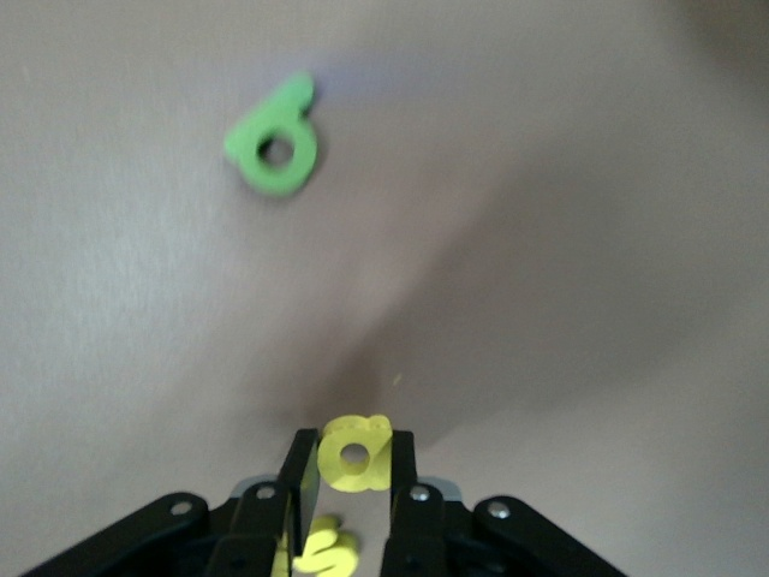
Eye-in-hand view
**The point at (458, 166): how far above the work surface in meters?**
Around 0.00m.

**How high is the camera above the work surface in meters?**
Around 0.16m.

